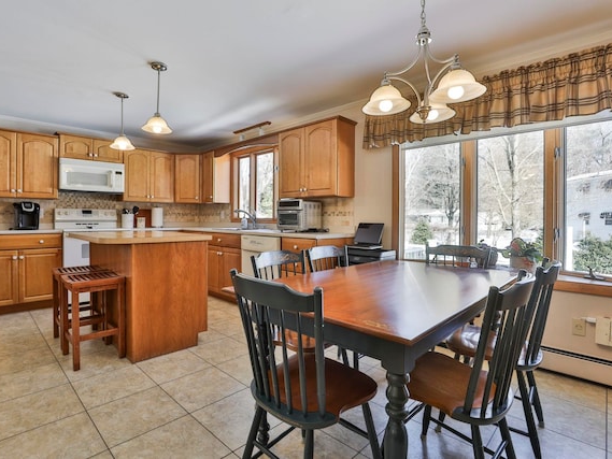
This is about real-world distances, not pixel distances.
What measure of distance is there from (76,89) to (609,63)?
4.30 meters

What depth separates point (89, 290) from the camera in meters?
2.33

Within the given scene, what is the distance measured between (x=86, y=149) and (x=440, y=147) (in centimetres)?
425

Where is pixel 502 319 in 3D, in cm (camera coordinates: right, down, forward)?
(68, 31, 121)

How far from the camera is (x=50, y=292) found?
153 inches

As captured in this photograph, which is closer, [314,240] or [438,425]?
[438,425]

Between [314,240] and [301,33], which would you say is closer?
[301,33]

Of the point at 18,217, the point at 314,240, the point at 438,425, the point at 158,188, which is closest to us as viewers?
the point at 438,425

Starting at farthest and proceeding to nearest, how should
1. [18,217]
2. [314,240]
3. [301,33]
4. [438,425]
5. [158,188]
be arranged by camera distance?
[158,188], [18,217], [314,240], [301,33], [438,425]

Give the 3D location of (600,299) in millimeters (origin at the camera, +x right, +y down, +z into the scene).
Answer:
(1879, 446, 2253)

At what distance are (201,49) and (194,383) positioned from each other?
7.73ft

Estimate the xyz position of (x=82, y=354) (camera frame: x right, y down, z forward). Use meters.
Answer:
(-1.70, 0.95, 2.58)

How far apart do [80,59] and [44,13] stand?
638 mm

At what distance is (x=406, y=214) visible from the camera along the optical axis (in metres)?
3.42

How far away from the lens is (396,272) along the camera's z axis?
2.07 m

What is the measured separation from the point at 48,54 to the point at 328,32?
216 centimetres

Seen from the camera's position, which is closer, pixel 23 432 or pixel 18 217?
pixel 23 432

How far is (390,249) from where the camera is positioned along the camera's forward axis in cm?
340

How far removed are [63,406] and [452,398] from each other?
1.98m

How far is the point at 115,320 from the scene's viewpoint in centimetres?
266

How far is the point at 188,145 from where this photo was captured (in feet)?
19.1

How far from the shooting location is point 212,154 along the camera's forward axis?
5202 mm

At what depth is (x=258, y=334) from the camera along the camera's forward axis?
1154 millimetres
